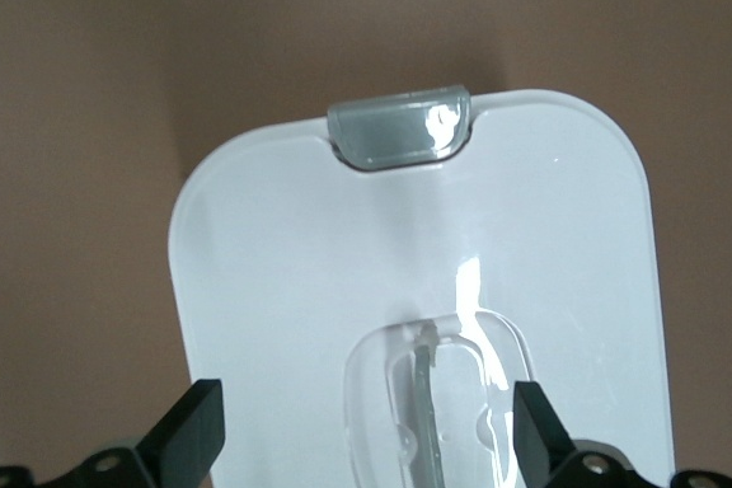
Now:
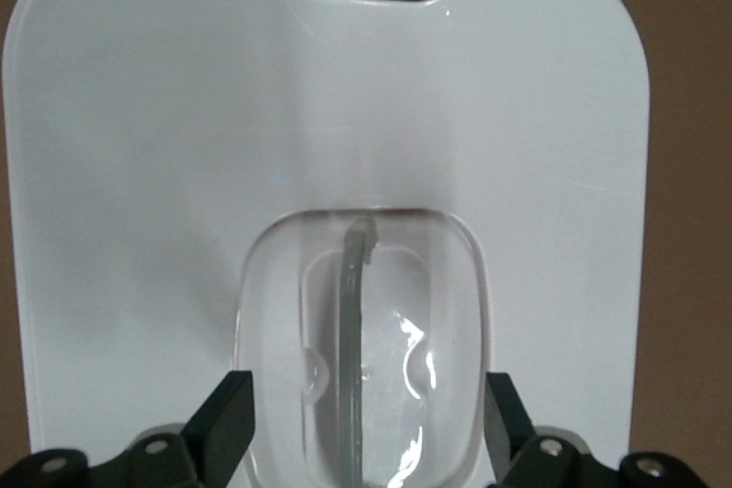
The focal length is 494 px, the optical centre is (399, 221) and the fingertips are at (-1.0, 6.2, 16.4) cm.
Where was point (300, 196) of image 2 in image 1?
[378, 317]
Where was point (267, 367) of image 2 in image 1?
[371, 441]
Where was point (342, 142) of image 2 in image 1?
[403, 274]
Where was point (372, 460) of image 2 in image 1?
out of view
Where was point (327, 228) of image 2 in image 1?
[401, 335]
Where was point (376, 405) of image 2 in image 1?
[455, 461]
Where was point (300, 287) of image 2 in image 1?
[387, 381]
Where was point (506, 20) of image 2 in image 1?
[515, 159]
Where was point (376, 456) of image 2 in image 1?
out of view
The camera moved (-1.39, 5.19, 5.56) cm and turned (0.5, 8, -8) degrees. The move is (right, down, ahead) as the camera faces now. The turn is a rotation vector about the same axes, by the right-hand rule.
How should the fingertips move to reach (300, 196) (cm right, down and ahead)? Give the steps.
In image 1: (378, 317)
Lens distortion: small
Corrected for the turn = (378, 317) rotated by (-0.5, -8, 8) degrees = (294, 314)
Parallax in y = 314 - 196 = 118 px
Pixels from centre = 314 - 221 = 93 px
Depth = (focal length · move down - pixels from centre · move ahead) / parallax = (494 · 5.19 - 93 · 5.56) / 118 = (2563.86 - 517.08) / 118 = 2046.78 / 118 = 17.3 cm
Right of the camera = (x - centre x) · depth / focal length = (300 - 399) · 17.3 / 494 = -3.5 cm
Down from the camera = (y - centre y) · depth / focal length = (196 - 221) · 17.3 / 494 = -0.9 cm
Offset = (right, down, depth) - fingertips = (-3.5, -0.9, 17.3) - (-1.0, 6.2, 16.4) = (-2.5, -7.1, 0.9) cm
Between the fingers? no
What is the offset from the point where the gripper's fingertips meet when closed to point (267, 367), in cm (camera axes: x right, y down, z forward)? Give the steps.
In image 1: (371, 441)
Lens distortion: small
Corrected for the turn = (371, 441) rotated by (-0.5, -8, 8) degrees = (269, 440)
Parallax in y = 440 - 367 = 73 px
Pixels from centre = 440 - 221 = 219 px
Depth = (focal length · move down - pixels from centre · move ahead) / parallax = (494 · 5.19 - 219 · 5.56) / 73 = (2563.86 - 1217.64) / 73 = 1346.22 / 73 = 18.4 cm
Right of the camera = (x - centre x) · depth / focal length = (267 - 399) · 18.4 / 494 = -4.9 cm
Down from the camera = (y - centre y) · depth / focal length = (367 - 221) · 18.4 / 494 = 5.4 cm
Offset = (right, down, depth) - fingertips = (-4.9, 5.4, 18.4) - (-1.0, 6.2, 16.4) = (-3.9, -0.8, 2.0) cm
Between the fingers? no
